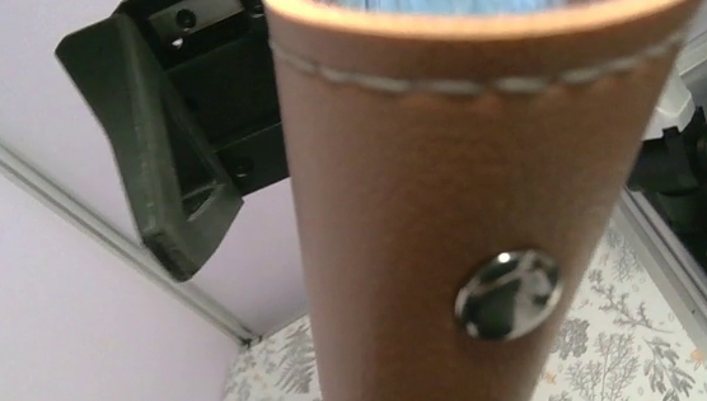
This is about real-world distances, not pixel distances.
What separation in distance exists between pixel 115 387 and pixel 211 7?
77.9 cm

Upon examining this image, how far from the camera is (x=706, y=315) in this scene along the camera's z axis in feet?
1.64

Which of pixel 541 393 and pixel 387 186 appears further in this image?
pixel 541 393

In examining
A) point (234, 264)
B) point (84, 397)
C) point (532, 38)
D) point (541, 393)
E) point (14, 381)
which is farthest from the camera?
point (234, 264)

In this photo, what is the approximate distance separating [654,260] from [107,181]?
31.32 inches

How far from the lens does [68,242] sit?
884mm

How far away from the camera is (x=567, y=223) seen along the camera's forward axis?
4.4 centimetres

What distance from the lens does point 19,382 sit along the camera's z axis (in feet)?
2.31

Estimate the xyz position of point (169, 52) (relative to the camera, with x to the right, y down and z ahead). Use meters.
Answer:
(-0.055, -0.044, 0.175)

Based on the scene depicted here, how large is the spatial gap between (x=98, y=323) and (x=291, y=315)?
0.34 meters

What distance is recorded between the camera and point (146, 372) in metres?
0.87

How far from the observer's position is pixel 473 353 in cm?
4.9

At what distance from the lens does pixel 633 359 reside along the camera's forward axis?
0.52m

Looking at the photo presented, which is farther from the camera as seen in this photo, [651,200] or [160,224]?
[651,200]

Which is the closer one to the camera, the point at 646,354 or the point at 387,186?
the point at 387,186

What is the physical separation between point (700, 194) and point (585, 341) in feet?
0.63

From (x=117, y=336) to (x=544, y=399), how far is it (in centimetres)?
64.2

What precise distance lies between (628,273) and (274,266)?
61.3 centimetres

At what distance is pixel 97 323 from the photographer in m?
0.84

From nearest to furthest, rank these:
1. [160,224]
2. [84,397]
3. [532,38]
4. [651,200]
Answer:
[532,38] → [160,224] → [651,200] → [84,397]

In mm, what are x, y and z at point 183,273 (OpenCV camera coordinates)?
(-35, 15, 117)

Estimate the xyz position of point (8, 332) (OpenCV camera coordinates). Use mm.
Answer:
(-442, 171, 728)

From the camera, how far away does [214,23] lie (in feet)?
0.57
